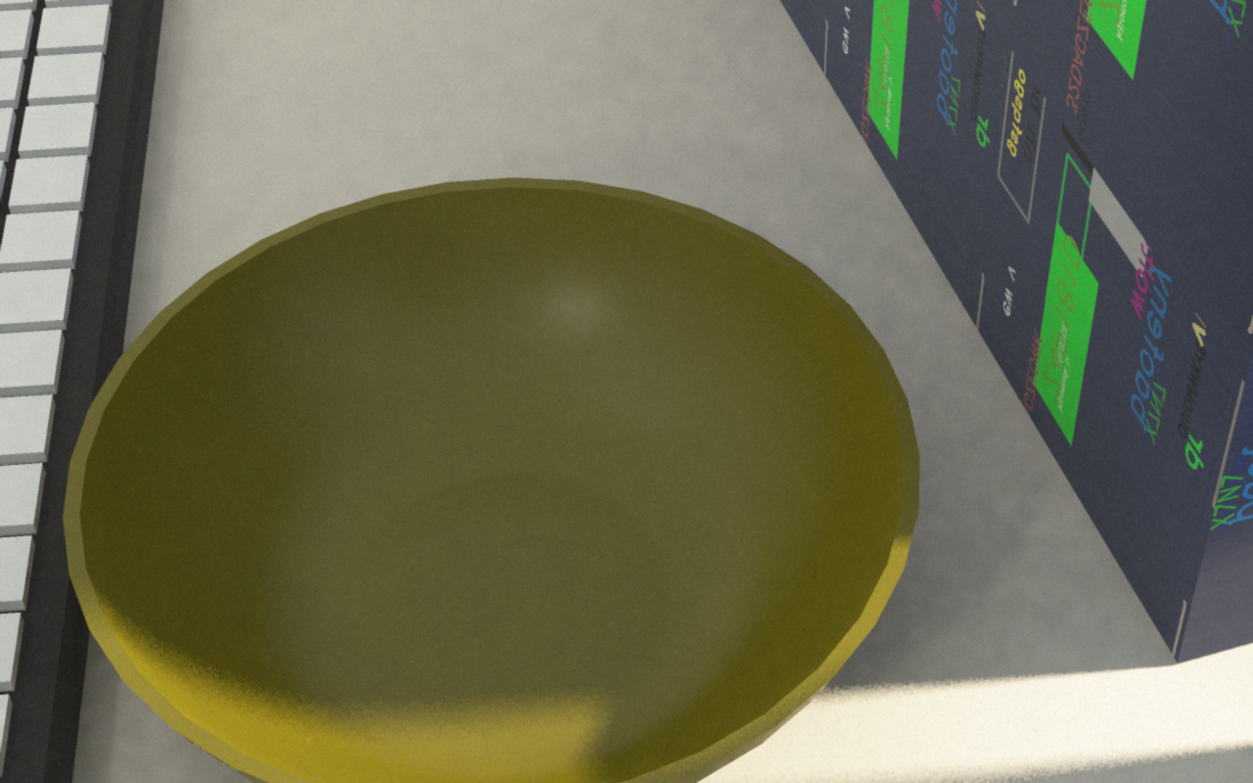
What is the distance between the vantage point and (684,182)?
53.7 cm

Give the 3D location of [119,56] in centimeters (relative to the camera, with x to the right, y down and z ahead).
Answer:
(-12.2, -8.1, 55.3)

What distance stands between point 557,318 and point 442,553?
0.06 metres

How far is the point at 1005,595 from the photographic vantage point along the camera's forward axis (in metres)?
0.45

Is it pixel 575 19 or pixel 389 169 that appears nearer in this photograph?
pixel 389 169

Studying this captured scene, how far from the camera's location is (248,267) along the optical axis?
458 mm

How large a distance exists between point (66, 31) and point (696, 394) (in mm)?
195

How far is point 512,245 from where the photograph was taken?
47.5 cm

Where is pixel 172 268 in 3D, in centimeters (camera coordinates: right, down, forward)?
(-10.3, -2.8, 52.1)

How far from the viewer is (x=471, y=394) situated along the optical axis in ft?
1.57

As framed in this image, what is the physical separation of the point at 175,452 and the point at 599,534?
0.278 ft

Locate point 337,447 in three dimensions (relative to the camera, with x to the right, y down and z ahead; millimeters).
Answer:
(-59, 12, 468)

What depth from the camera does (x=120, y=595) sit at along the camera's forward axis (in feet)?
1.35

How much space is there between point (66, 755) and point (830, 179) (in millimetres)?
223

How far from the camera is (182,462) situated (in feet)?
1.46

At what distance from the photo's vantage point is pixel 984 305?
492 mm

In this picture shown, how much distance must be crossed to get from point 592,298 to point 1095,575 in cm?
11.7

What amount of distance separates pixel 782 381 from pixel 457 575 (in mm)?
75

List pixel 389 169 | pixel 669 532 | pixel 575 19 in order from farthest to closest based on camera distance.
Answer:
pixel 575 19 → pixel 389 169 → pixel 669 532

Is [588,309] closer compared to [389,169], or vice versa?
[588,309]

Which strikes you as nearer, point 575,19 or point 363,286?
point 363,286

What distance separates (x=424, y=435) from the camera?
474 millimetres

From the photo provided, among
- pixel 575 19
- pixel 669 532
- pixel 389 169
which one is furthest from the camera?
pixel 575 19
